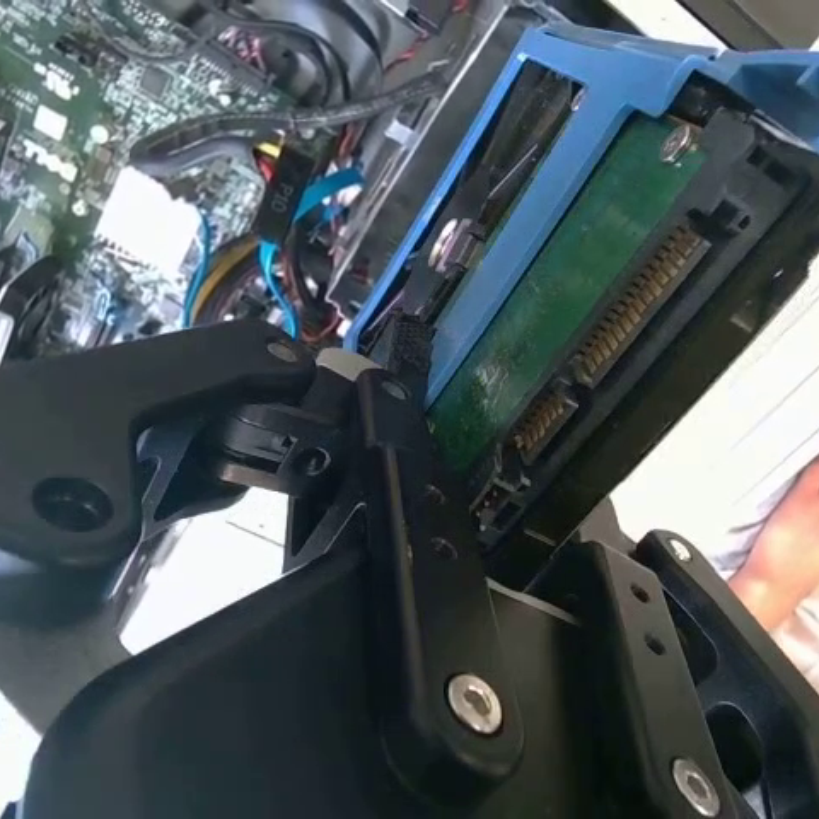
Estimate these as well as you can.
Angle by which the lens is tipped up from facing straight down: 33°
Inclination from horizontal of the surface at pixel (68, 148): 3°
